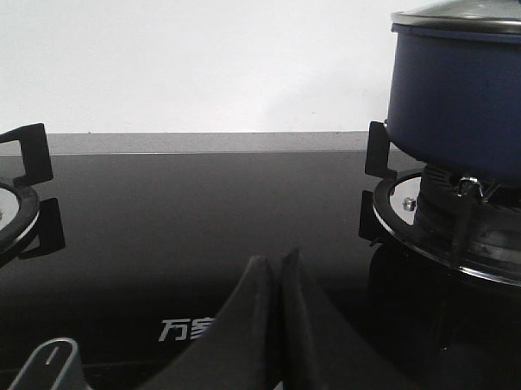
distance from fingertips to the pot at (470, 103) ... 7.2 in
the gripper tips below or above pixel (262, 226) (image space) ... below
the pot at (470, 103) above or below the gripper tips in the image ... above
